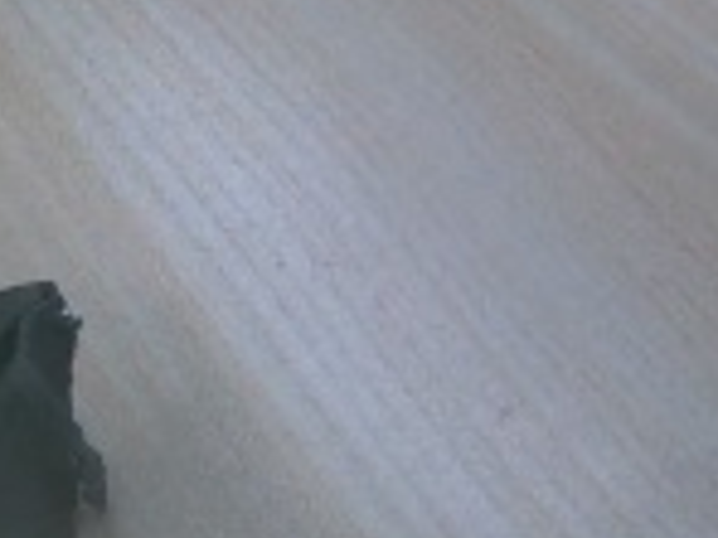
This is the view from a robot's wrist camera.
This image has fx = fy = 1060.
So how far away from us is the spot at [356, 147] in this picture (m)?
0.124 m
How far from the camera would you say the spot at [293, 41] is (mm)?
132 mm
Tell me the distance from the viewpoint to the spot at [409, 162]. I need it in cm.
12.2 cm
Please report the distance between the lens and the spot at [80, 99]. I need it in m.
0.128 m
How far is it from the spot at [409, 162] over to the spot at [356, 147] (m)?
0.007 m
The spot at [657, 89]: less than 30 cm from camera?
Yes
